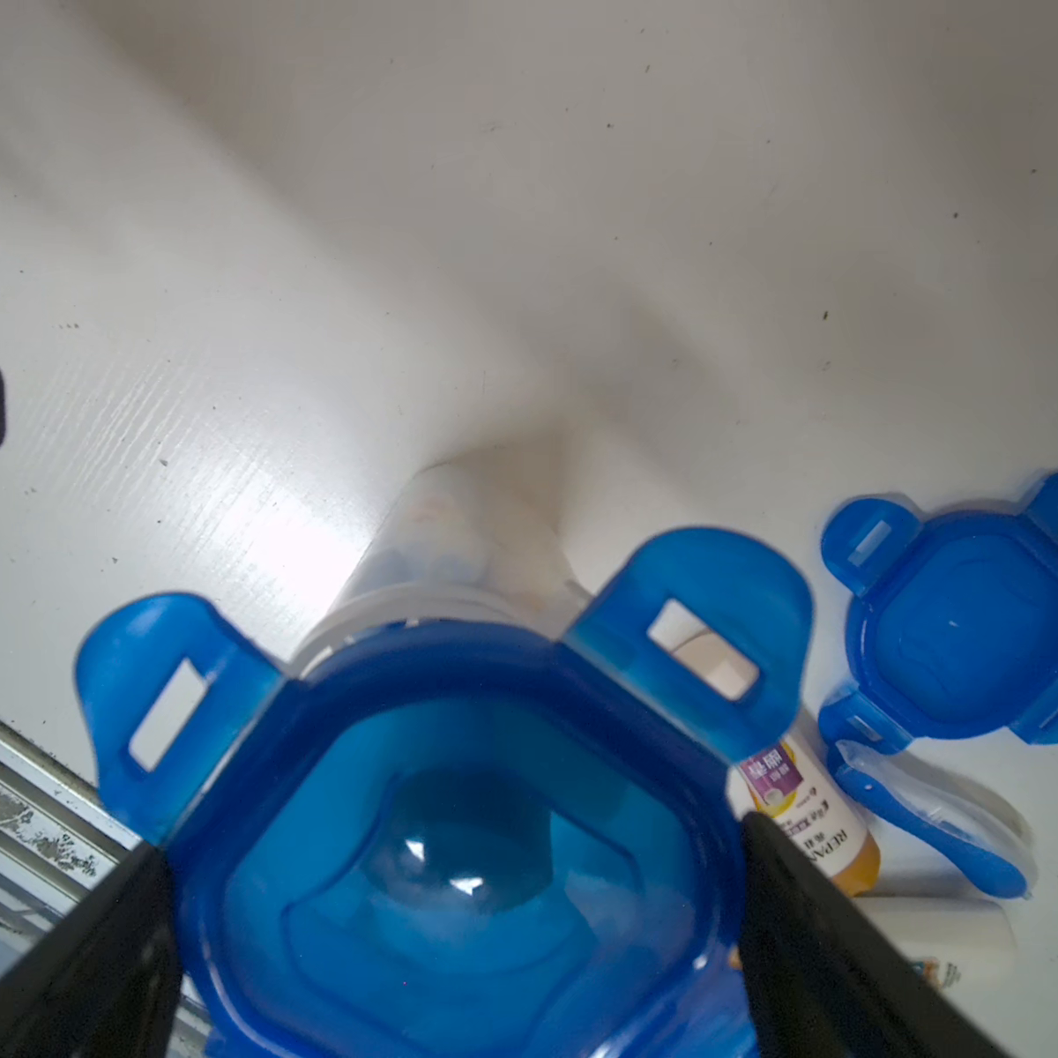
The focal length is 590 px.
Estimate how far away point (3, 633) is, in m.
0.240
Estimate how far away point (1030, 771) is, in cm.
25.7
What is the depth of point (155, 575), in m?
0.234
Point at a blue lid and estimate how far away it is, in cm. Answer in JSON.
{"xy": [968, 607], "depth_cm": 22.8}
